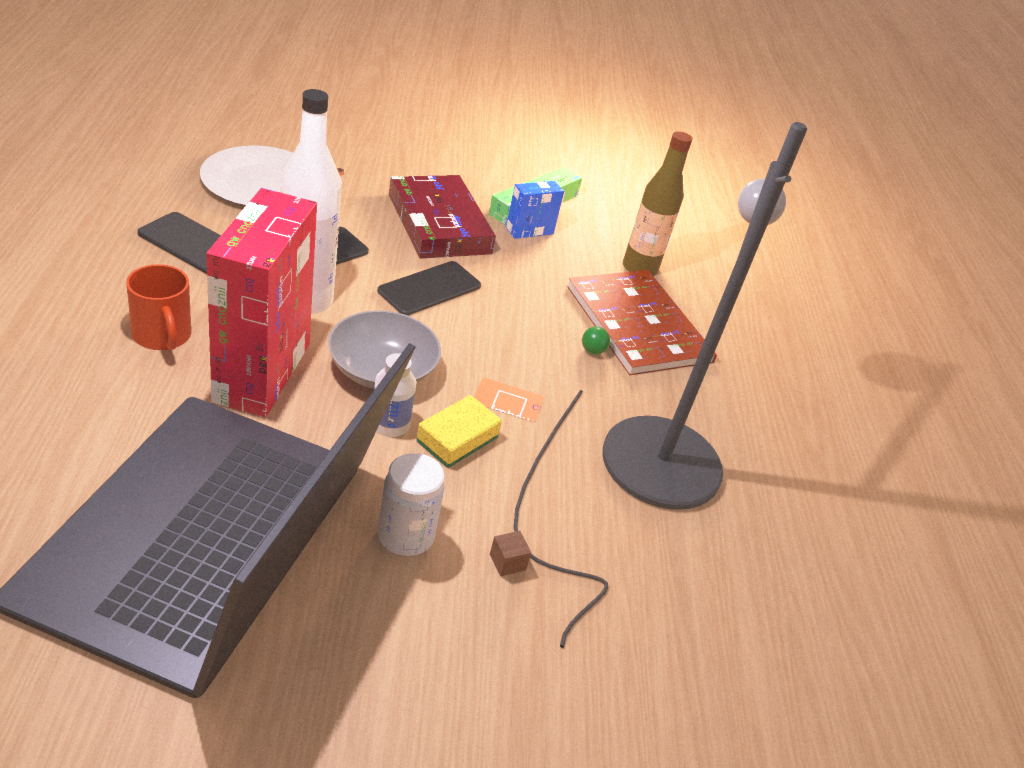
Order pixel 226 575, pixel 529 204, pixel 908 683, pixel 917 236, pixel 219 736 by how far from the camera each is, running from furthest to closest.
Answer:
pixel 917 236
pixel 529 204
pixel 908 683
pixel 226 575
pixel 219 736

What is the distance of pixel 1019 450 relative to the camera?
1.365 metres

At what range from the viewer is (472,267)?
145.8 cm

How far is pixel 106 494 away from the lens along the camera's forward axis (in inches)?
39.61

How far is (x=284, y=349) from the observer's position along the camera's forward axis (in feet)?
3.761

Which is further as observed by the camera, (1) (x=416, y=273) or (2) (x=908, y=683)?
(1) (x=416, y=273)

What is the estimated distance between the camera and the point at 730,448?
1.256 meters

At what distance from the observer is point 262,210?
1.084 metres

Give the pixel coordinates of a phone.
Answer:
(428,287)

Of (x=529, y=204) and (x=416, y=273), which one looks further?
(x=529, y=204)

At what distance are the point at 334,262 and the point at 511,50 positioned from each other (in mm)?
1030

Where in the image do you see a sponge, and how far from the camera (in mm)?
[458, 431], 1143 mm

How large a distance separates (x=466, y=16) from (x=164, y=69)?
2.459 feet

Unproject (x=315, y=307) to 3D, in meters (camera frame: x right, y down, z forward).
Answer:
(-0.267, -0.104, 1.302)

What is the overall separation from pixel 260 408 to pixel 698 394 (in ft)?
1.933

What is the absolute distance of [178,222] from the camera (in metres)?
1.394

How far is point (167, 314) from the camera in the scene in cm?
114.7

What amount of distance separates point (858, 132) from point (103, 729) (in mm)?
1905

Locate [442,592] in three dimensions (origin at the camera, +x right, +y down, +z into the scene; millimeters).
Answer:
(-73, 219, 1005)
